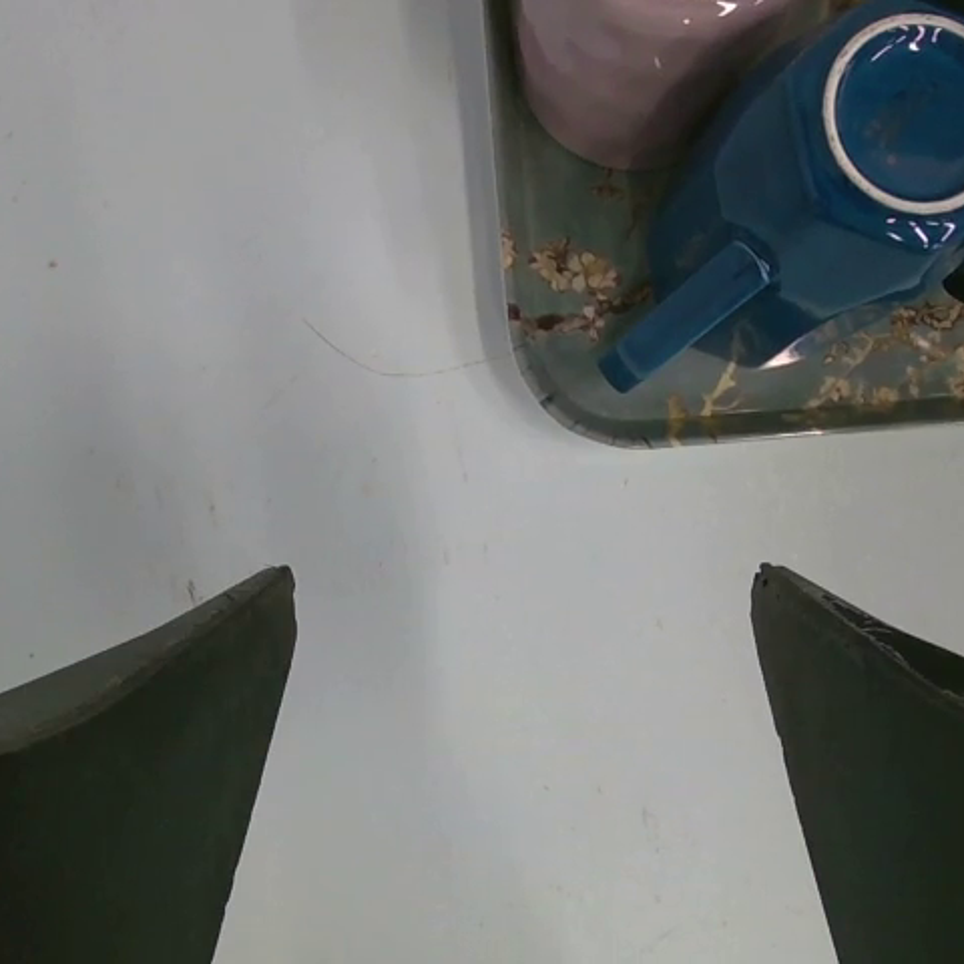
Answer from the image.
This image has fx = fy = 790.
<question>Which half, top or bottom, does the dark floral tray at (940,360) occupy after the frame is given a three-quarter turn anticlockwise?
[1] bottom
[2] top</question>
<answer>1</answer>
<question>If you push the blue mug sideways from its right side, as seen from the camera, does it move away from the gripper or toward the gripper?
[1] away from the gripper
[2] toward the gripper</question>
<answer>2</answer>
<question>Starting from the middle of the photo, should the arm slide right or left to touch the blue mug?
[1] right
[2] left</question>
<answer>1</answer>
